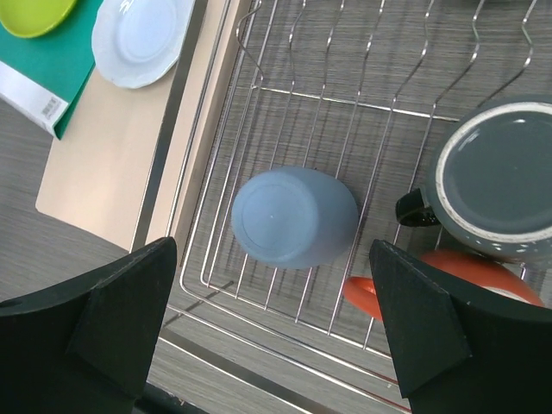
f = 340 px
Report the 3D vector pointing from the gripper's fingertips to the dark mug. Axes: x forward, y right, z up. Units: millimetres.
(17, 117, 32)
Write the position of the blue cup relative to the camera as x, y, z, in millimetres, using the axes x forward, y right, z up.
(184, 9, -6)
